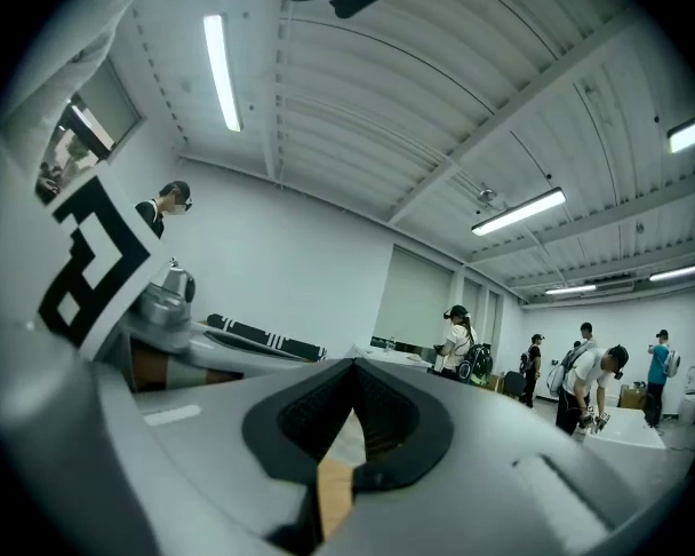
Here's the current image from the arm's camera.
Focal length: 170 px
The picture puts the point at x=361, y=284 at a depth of 261 centimeters.
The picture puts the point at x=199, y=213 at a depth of 214 centimeters.
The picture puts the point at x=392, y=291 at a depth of 290 centimeters.
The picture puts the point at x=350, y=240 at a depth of 268 centimeters.
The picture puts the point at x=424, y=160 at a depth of 156 centimeters.
